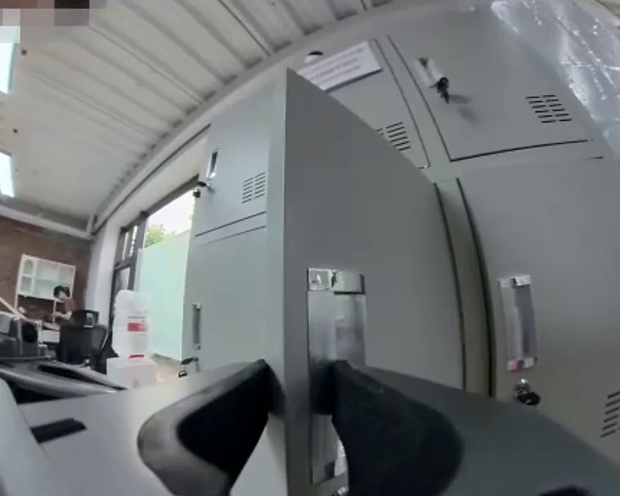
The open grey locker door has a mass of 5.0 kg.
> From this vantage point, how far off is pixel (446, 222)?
0.265 meters
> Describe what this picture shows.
A gripper with two black fingers is at the edge of an open grey locker door, with more lockers to the right and a room with a window, a black chair and a person in the background.
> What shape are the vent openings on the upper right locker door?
They are short, narrow horizontal slots.
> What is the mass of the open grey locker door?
The open grey locker door has a mass of 5.0 kg.
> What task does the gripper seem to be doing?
It seems to be opening or closing a metal locker door.
